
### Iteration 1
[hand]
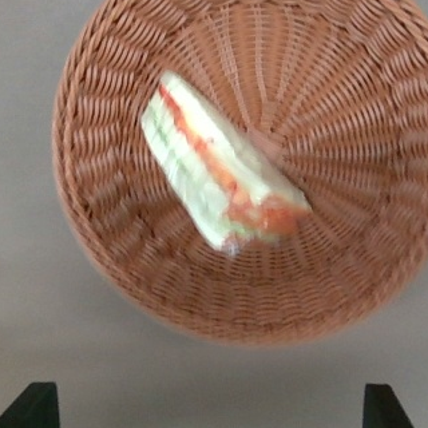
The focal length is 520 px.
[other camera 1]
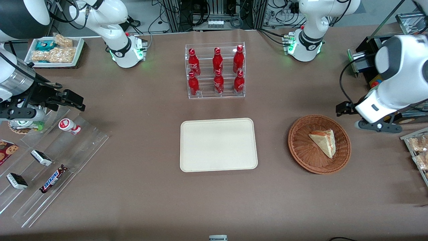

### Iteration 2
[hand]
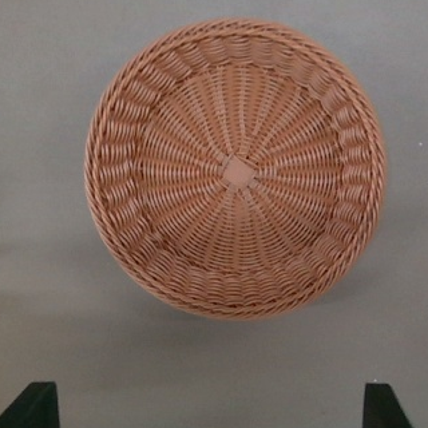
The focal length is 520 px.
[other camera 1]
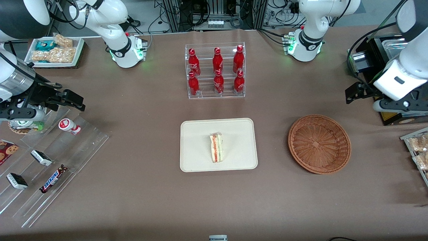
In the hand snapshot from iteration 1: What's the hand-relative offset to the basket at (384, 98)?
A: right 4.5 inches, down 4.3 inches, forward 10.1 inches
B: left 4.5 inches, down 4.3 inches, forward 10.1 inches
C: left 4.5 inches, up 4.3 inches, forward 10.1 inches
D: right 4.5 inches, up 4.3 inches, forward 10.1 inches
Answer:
D
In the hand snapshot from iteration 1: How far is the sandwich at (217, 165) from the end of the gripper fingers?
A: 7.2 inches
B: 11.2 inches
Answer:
A
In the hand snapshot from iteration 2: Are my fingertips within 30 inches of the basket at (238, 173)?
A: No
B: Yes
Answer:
B
